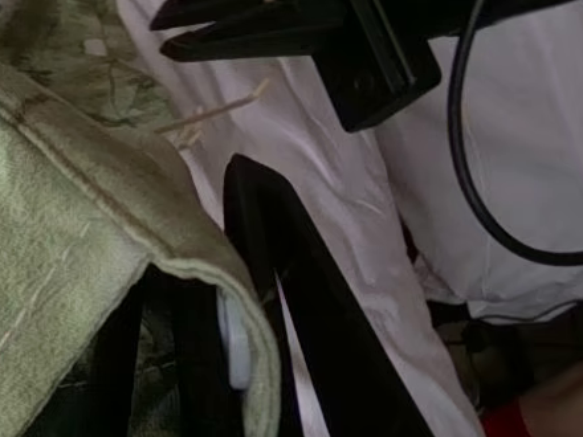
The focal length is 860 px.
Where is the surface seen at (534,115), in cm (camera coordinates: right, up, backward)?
(27.5, 11.9, -107.6)

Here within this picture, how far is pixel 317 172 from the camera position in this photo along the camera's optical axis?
616 millimetres

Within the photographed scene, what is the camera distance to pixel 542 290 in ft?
3.740

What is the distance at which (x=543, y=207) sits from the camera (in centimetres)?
108.8

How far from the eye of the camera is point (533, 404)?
4.787ft

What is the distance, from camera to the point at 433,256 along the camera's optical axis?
1199mm

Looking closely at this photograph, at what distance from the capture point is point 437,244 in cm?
119.1

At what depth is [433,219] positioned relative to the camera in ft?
3.854

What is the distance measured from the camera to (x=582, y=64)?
3.576 ft

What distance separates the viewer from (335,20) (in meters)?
0.333
